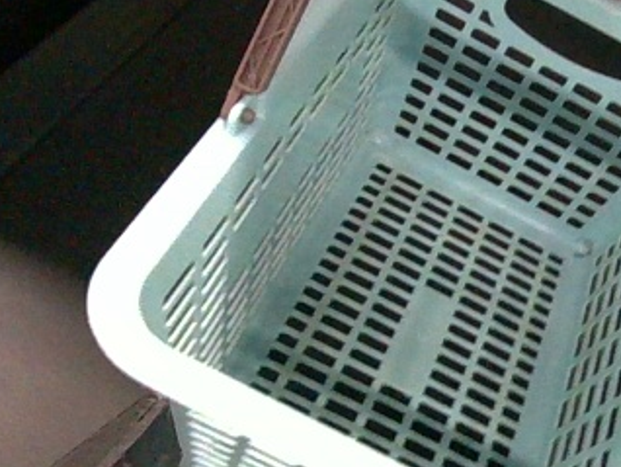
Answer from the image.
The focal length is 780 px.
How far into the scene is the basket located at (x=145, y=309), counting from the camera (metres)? approximately 0.302 m
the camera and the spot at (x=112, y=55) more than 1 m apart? nope
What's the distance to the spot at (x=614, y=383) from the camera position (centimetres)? approximately 45.6 cm
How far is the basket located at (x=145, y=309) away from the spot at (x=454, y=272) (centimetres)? approximately 31.4 cm
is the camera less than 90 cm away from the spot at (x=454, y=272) yep
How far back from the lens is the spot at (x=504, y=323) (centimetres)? approximately 55.6 cm
